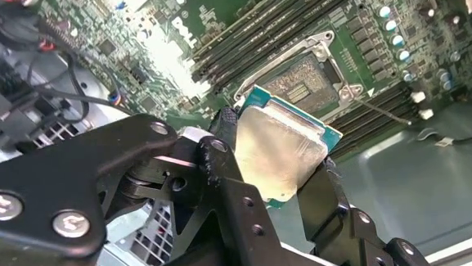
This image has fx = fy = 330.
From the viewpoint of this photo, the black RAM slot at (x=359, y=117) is 30.9 cm away.
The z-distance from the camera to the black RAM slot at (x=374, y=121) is 31.1 cm.
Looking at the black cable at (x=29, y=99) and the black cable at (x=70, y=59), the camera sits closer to the black cable at (x=29, y=99).
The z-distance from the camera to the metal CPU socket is 29.0 cm.
